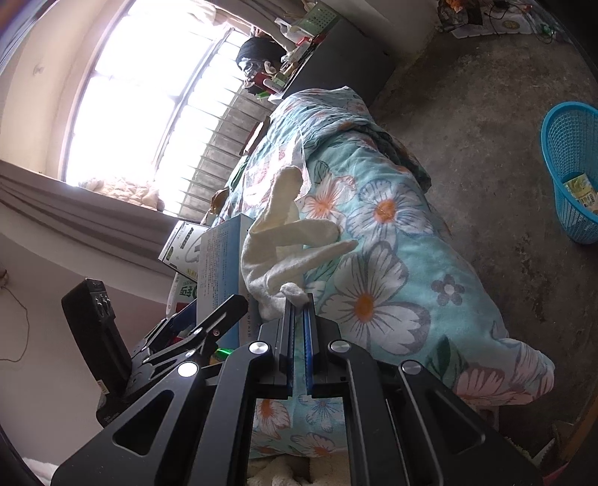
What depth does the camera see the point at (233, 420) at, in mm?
47 millimeters.

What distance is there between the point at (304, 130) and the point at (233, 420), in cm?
Somewhere around 30.3 centimeters.

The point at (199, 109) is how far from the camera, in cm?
Around 189.0 centimeters.

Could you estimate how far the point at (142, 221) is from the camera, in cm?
I'd estimate 137.6 centimeters.

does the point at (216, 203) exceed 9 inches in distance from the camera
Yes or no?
Yes.

